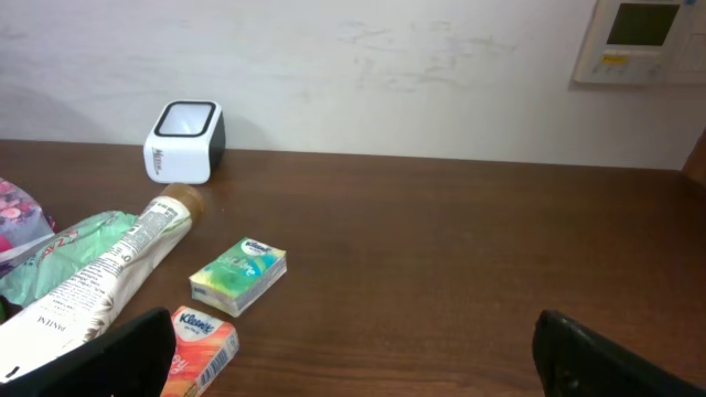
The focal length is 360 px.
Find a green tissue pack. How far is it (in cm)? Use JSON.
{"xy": [238, 275], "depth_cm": 31.4}
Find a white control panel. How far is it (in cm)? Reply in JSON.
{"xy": [639, 40], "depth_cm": 52.5}
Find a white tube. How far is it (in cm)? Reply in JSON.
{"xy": [105, 275], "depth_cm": 28.9}
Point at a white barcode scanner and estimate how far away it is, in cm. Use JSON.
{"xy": [185, 140], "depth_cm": 49.3}
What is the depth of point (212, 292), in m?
0.302
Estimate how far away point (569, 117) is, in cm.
59.0
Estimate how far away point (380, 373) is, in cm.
26.6
